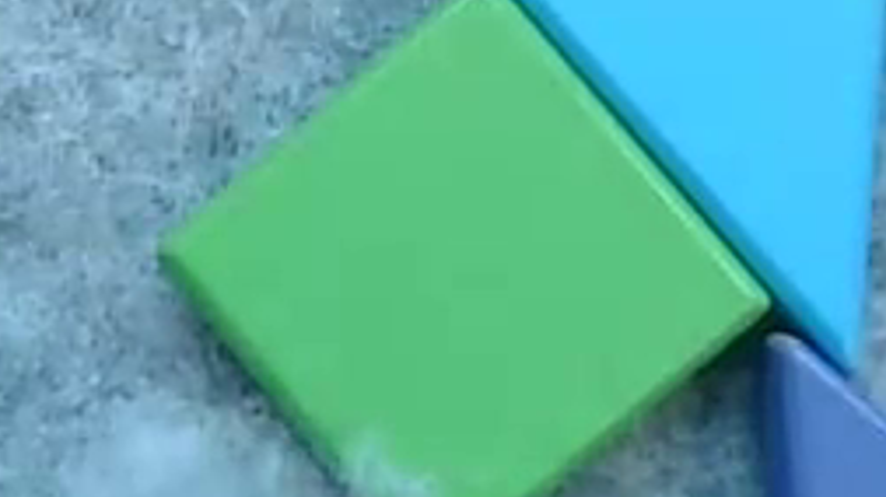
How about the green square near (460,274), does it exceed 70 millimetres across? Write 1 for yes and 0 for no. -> 0
